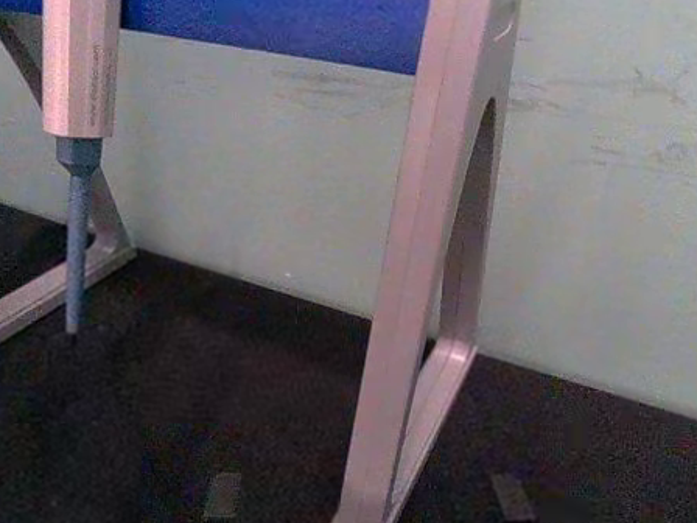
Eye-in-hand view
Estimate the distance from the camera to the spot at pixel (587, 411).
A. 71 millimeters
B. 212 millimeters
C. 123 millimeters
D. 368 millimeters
D.
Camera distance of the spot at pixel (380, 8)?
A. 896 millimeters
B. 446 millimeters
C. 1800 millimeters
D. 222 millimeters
D.
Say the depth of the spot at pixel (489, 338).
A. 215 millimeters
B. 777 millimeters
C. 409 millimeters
C.
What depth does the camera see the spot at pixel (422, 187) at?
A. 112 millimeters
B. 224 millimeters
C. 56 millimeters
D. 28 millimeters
B.
